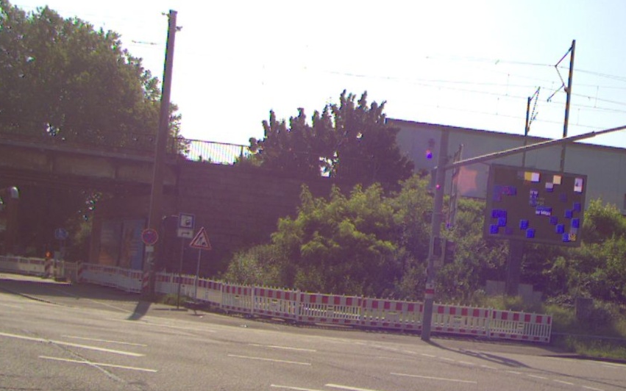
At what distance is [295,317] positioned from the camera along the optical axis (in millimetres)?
24566

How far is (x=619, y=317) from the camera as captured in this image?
2545cm

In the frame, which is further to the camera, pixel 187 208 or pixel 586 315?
pixel 187 208

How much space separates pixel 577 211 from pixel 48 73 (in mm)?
55615

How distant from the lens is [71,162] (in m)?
38.7

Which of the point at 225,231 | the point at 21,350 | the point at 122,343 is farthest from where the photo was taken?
the point at 225,231

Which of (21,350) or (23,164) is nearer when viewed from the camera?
(21,350)

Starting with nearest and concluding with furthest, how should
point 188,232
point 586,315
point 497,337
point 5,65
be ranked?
point 497,337 → point 586,315 → point 188,232 → point 5,65

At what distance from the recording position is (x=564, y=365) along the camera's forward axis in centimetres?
1748

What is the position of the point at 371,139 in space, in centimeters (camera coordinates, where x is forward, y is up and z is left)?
(5458, 396, -437)

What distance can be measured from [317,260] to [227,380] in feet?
62.7

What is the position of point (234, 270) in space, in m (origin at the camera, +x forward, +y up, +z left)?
(30.04, -2.92, 3.03)

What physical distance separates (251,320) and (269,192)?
1179cm

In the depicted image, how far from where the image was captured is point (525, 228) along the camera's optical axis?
2779cm

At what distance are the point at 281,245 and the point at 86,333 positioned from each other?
15530 mm

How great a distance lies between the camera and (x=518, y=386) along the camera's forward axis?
12.4 meters

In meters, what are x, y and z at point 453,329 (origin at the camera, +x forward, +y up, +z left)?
(23.98, -4.31, -4.70)

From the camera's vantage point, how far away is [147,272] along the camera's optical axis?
1271 inches

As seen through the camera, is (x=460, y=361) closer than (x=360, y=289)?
Yes

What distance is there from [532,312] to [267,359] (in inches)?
588

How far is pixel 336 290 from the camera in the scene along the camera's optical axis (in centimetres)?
2734

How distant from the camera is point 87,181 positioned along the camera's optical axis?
40.4 m

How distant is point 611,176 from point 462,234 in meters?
35.0
